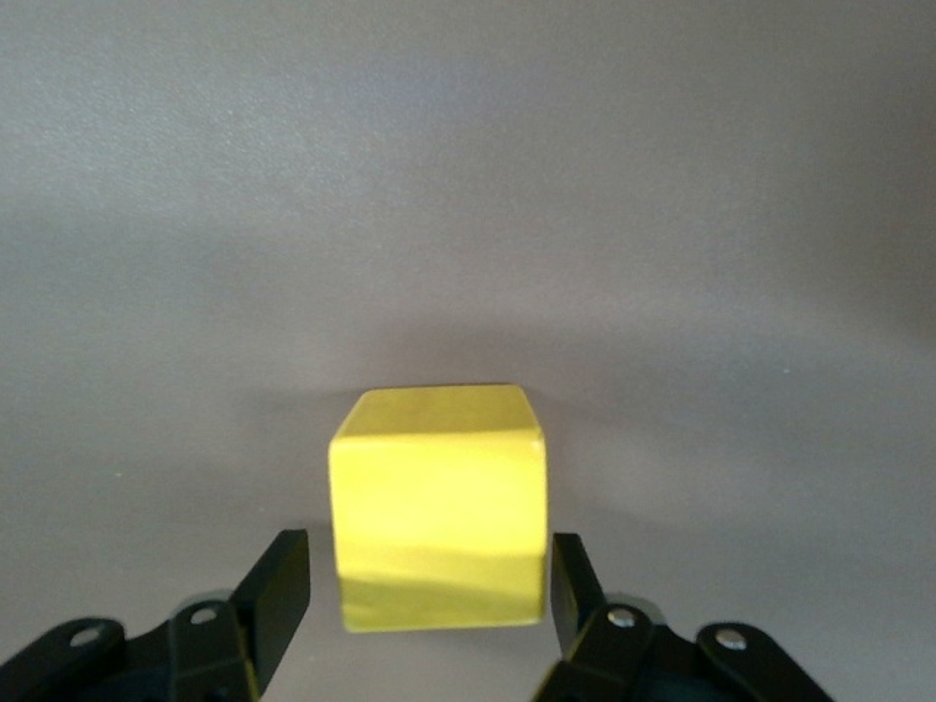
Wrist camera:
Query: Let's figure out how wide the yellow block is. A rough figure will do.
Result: ~2 in
